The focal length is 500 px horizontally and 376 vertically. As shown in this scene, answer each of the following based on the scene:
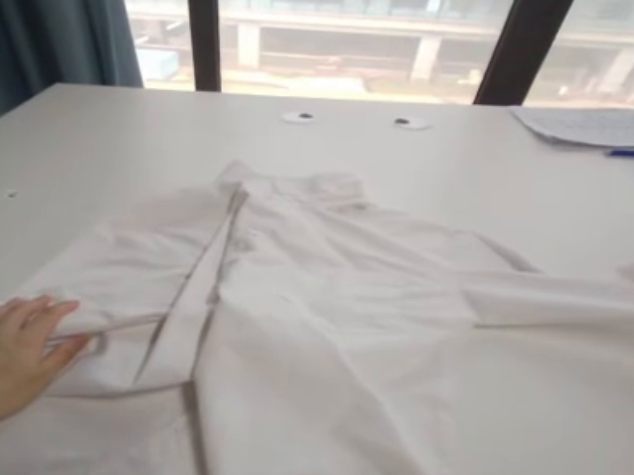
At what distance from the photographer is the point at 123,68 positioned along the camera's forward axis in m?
1.243

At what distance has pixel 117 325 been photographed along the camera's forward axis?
0.389m

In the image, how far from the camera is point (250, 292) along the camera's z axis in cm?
41.8

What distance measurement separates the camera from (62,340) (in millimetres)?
377

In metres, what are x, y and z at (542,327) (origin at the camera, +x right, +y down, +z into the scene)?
(0.193, 0.107, 0.450)

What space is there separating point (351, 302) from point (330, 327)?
48 mm

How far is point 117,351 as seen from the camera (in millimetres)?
368

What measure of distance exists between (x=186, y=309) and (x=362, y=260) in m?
0.198

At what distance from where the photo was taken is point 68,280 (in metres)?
0.455

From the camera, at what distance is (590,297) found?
48.1cm

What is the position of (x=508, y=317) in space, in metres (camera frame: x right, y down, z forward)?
(0.167, 0.097, 0.456)

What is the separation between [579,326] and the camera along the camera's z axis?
17.91 inches

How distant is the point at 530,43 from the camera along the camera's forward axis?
1350mm

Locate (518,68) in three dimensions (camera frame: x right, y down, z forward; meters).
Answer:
(0.494, -0.552, 1.395)
